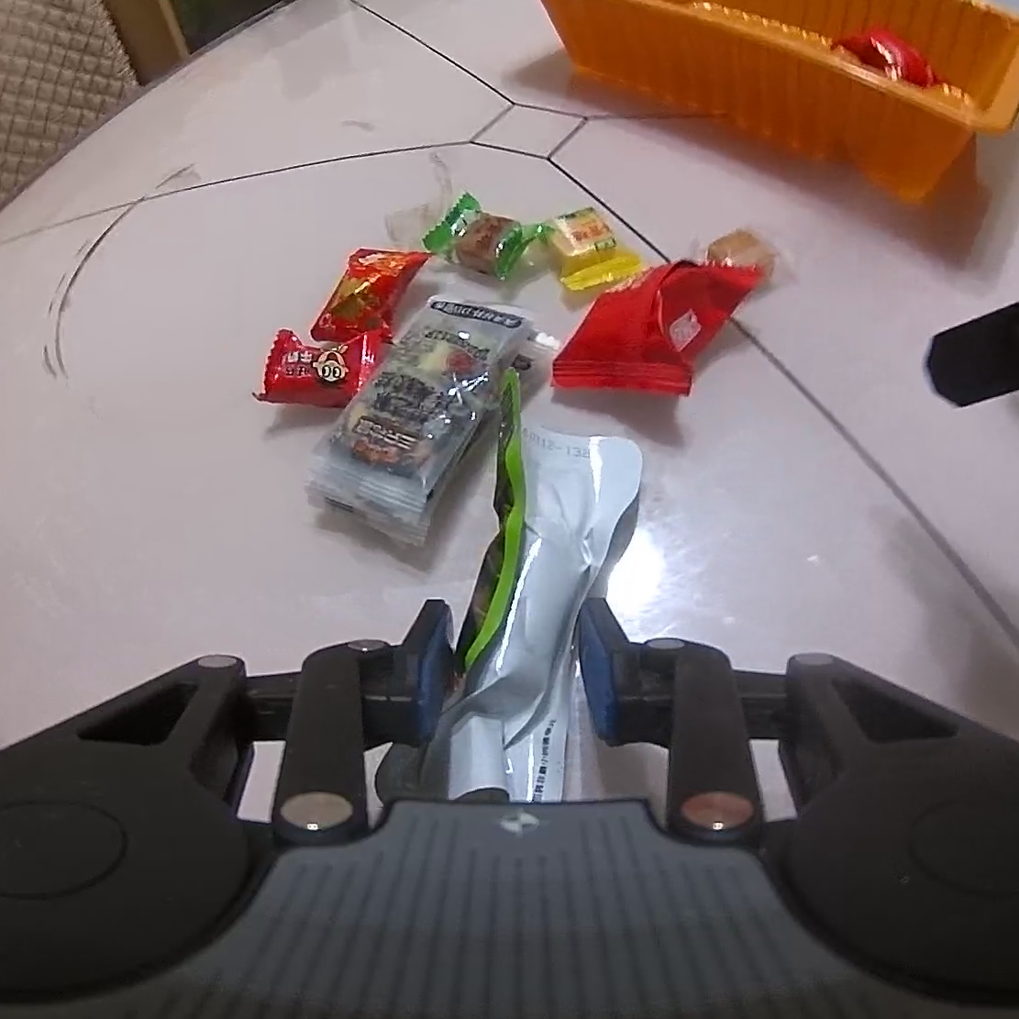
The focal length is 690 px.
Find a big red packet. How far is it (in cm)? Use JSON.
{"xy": [647, 326], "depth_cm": 20.0}
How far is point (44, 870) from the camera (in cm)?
4.2
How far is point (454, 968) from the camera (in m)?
0.04
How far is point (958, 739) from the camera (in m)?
0.06
